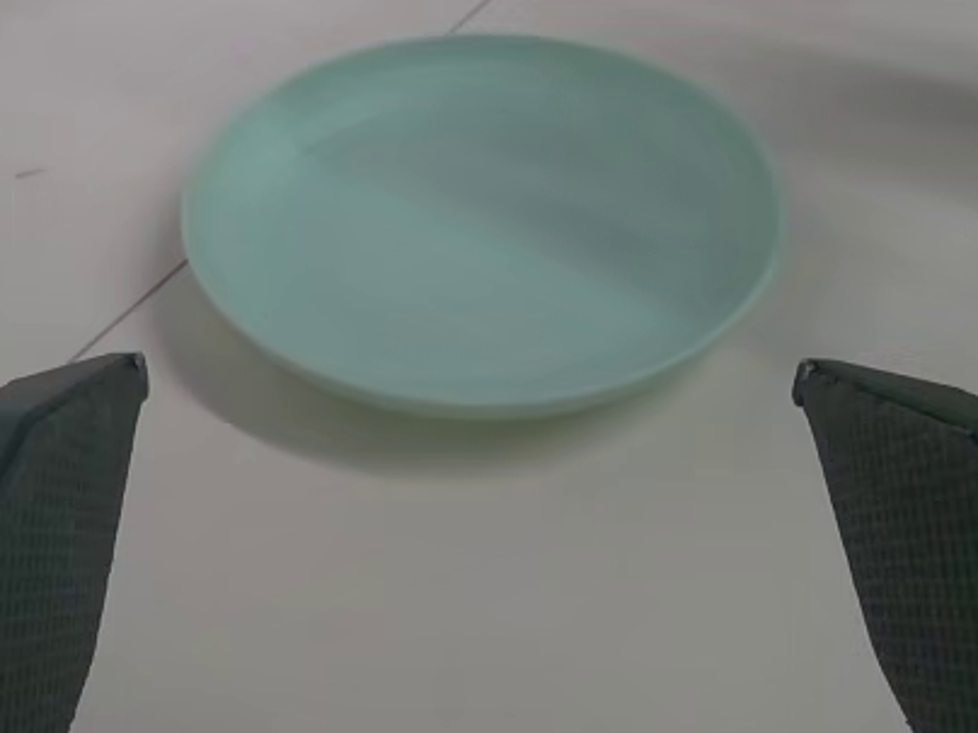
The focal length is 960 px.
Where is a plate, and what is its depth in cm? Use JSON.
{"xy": [482, 218], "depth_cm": 32.7}
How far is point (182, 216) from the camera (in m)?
0.305
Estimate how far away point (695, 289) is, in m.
0.292
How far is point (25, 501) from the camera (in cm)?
7.3
